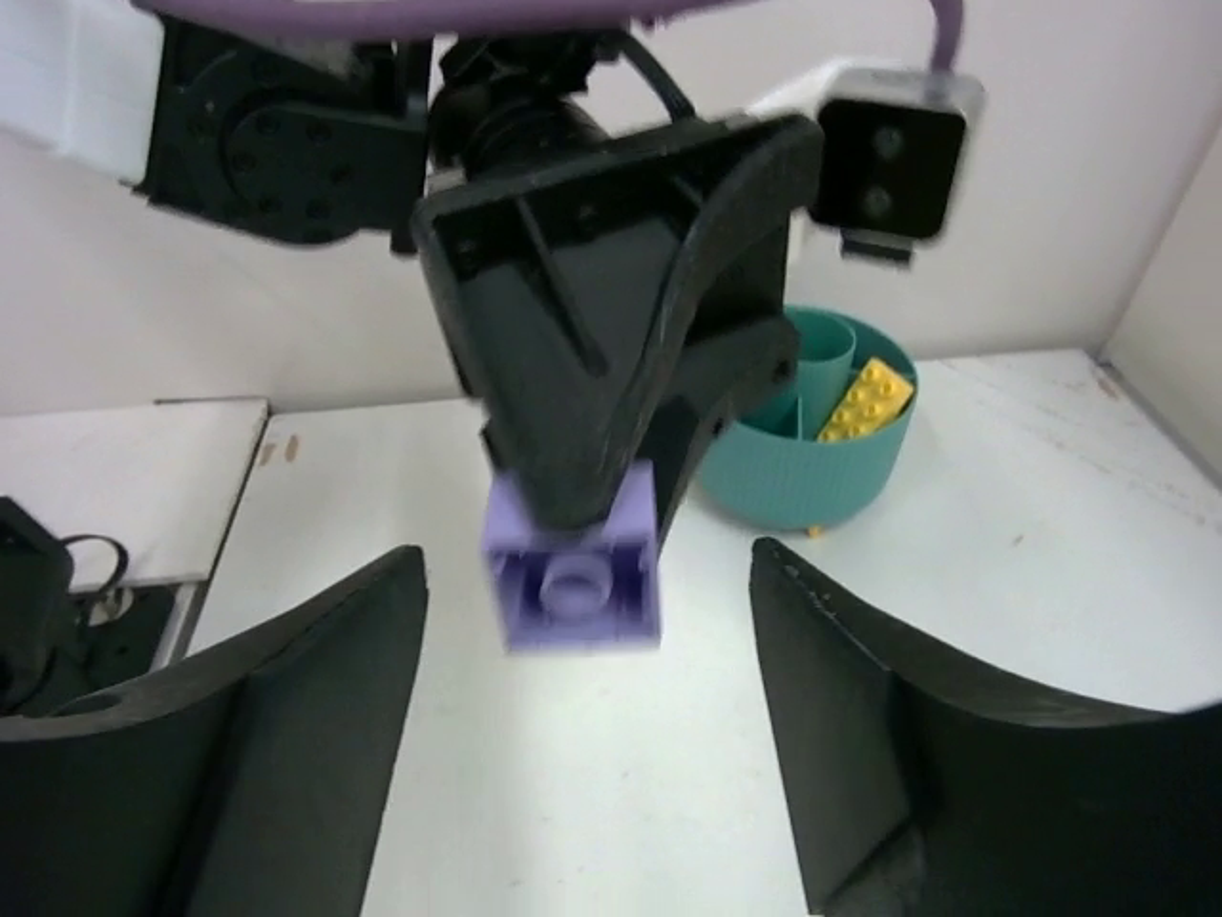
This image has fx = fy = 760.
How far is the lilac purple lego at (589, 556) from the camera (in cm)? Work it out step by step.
Real size ≈ 3.3 cm
Opposite edges: (488, 562), (658, 553)
Size in the image = √((658 - 488)² + (562 - 553)²) = 170 px
Distance from the camera = focal length · real size / size in the image = 760 · 3.3 / 170 = 14.8 cm
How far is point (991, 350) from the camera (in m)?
0.667
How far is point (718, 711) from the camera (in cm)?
41.6
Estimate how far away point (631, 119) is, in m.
0.503
